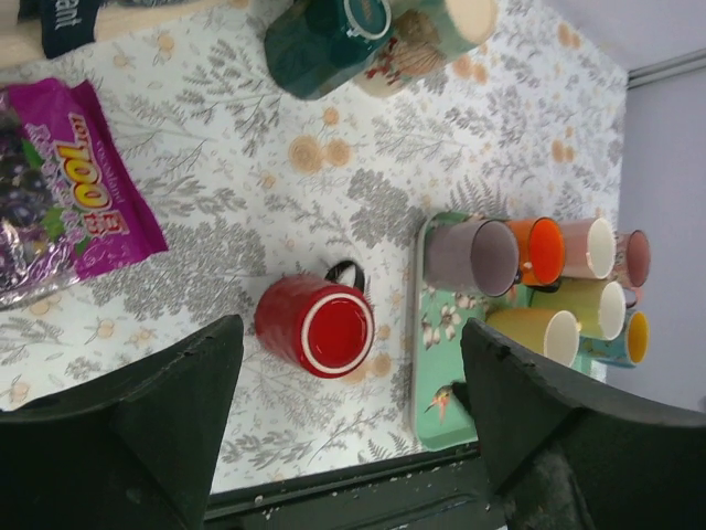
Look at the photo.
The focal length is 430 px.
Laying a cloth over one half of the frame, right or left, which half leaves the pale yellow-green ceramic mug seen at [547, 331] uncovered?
left

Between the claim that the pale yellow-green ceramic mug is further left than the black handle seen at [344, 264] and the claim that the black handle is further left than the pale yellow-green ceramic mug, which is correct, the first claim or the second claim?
the second claim

